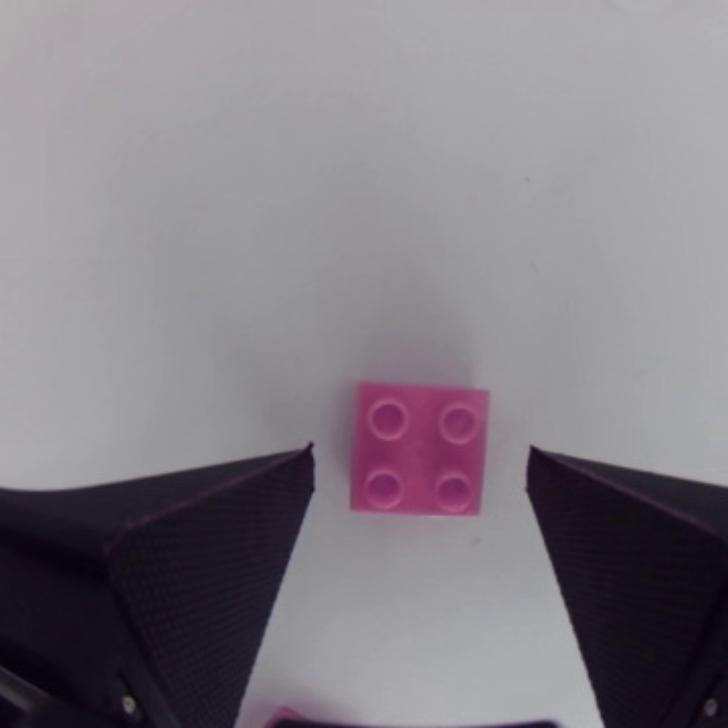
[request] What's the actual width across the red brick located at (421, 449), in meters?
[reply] 0.030 meters
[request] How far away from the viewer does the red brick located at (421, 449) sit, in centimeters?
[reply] 10.3 centimeters
